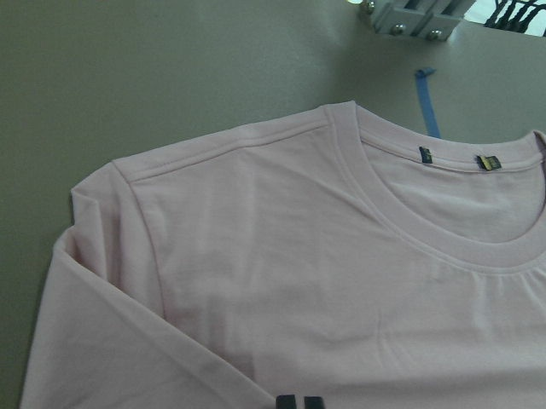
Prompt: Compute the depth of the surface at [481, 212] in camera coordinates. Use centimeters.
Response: Around 26.3 cm.

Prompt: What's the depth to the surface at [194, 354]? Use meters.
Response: Depth: 0.172 m.

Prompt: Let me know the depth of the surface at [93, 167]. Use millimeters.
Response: I'd estimate 201 mm.

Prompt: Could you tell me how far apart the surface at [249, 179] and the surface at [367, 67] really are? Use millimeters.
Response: Somewhere around 131 mm.

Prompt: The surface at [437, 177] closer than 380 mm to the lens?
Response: Yes.

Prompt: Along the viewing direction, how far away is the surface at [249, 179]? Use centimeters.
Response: I'd estimate 22.3 cm.

